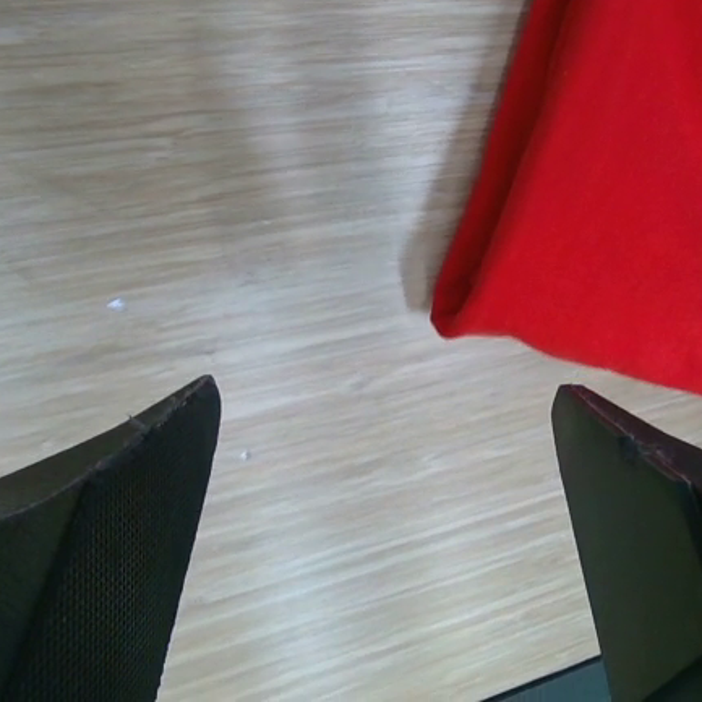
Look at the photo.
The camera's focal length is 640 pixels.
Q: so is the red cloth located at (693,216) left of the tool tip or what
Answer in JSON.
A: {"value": false}
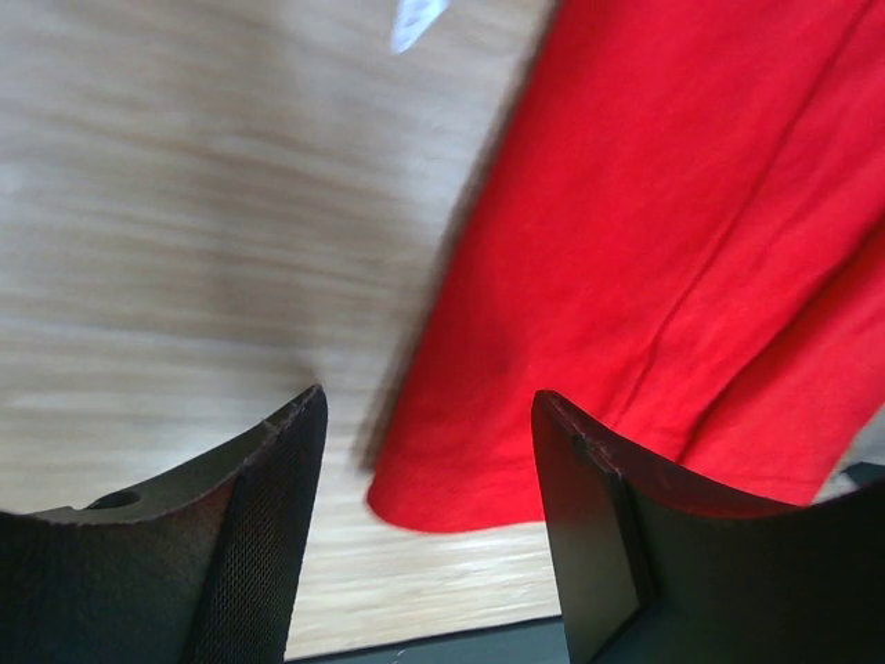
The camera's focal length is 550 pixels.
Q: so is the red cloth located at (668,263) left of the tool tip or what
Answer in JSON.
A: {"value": false}
